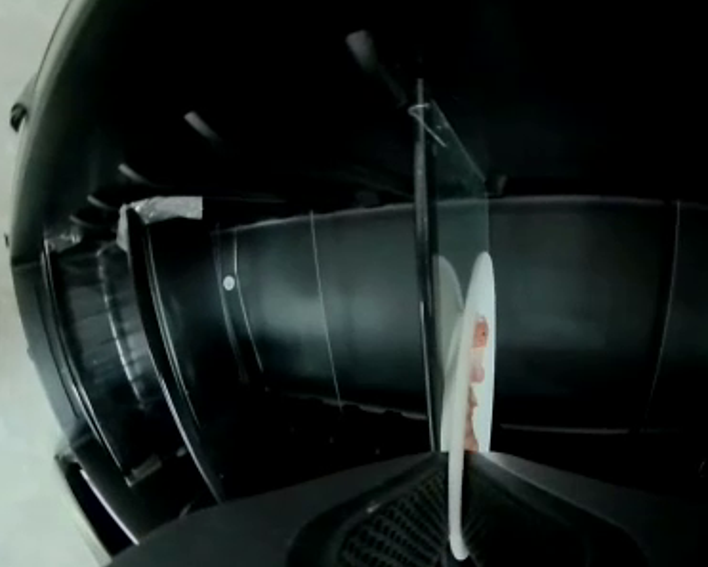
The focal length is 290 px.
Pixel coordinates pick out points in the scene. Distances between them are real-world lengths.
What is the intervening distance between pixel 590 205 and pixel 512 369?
0.682 feet

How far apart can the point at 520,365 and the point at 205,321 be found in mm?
491

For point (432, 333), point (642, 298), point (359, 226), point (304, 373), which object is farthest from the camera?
point (304, 373)

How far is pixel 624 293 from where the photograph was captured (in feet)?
0.695

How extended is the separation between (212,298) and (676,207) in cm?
66.3

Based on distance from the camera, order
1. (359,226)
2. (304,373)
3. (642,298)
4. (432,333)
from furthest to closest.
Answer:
(304,373), (359,226), (642,298), (432,333)

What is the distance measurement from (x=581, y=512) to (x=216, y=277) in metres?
0.562

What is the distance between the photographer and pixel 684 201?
0.165 metres

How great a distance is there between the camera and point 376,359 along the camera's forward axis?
0.389 meters

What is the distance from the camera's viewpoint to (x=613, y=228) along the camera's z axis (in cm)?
21.2

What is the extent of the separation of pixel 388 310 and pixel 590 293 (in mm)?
242

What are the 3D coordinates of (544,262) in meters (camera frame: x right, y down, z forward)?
(0.196, -0.027, 0.257)

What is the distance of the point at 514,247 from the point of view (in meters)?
0.271

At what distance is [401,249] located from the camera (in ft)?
1.123

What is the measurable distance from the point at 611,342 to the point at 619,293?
0.059 m

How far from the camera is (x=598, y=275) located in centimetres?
22.7

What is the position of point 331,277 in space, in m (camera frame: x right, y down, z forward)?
(-0.031, -0.008, 0.402)

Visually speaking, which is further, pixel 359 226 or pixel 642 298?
pixel 359 226

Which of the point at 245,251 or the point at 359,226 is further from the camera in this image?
the point at 245,251

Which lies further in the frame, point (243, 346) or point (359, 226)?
point (243, 346)

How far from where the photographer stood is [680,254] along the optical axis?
17.3 cm

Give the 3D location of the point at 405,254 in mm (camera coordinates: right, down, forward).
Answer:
(60, -35, 341)

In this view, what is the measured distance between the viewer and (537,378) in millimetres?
277
